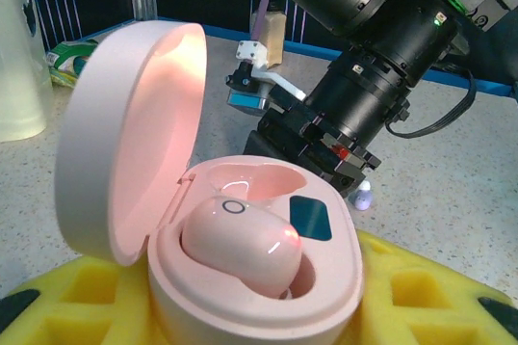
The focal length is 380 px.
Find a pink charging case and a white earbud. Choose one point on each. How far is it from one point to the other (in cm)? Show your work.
Pink charging case: pixel (126, 187), depth ≈ 6.5 cm
White earbud: pixel (237, 238), depth ≈ 5.9 cm
Difference across the image ≈ 2.1 cm
Depth difference = 6.5 - 5.9 = 0.6 cm
Straight-line distance = √(difference across the image² + depth difference²) = √(2.1² + 0.6²) = 2.2 cm
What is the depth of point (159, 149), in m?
0.084
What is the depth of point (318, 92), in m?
0.267
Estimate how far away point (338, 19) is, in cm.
24.5
